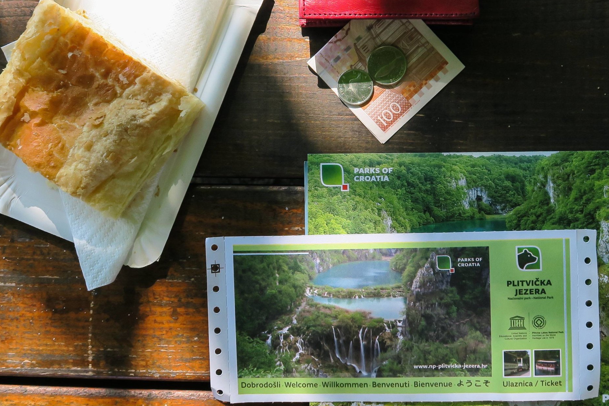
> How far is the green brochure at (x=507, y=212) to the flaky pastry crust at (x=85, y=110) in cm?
Around 26.9 centimetres.
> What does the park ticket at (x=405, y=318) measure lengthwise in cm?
Around 24.6 centimetres.
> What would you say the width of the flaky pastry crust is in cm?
Around 11.0 centimetres.
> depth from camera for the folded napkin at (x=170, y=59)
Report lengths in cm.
Around 38.5 centimetres.
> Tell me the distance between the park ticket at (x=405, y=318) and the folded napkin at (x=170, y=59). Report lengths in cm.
Around 22.0 centimetres.
